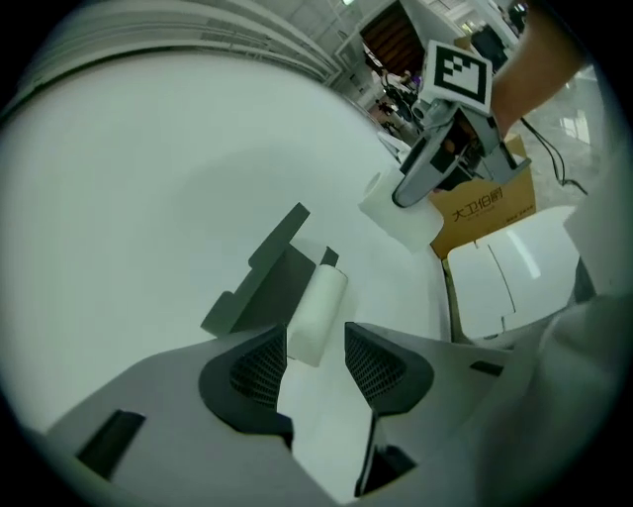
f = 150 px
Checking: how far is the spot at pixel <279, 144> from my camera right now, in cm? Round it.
36 cm

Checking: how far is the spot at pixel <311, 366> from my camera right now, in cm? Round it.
20 cm

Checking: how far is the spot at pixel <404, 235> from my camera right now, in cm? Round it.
18 cm

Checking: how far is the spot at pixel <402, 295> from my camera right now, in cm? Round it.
46 cm

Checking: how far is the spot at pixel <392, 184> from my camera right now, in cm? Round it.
15 cm

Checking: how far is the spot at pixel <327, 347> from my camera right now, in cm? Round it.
23 cm

